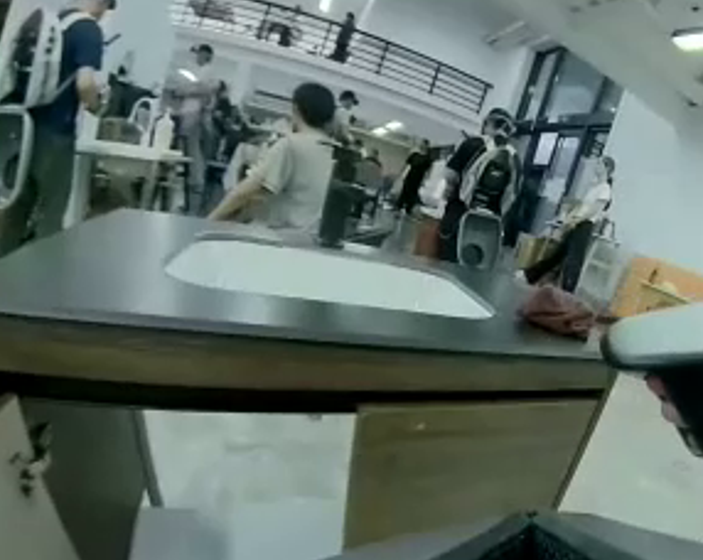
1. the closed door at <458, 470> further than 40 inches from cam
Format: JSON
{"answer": false}
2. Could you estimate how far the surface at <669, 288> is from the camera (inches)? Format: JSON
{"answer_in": 103.8}
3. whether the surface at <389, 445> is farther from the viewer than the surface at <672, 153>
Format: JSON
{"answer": false}
